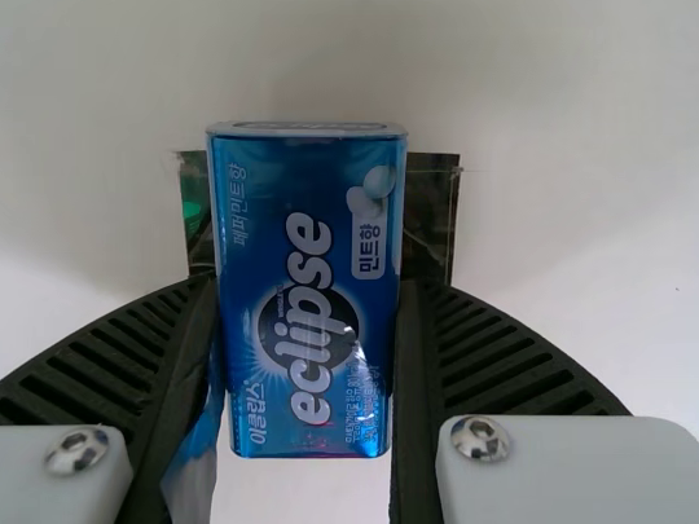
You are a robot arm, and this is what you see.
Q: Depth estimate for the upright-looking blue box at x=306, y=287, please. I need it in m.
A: Approx. 0.106 m.
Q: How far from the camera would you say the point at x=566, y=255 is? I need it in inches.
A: Approx. 5.4 in.
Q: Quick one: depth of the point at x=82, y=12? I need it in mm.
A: Approx. 110 mm.
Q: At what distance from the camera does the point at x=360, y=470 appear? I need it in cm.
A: Approx. 15.8 cm.
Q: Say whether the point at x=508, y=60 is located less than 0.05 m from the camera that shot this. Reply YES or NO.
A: NO.
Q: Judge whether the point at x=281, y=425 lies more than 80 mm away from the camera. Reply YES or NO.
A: YES.
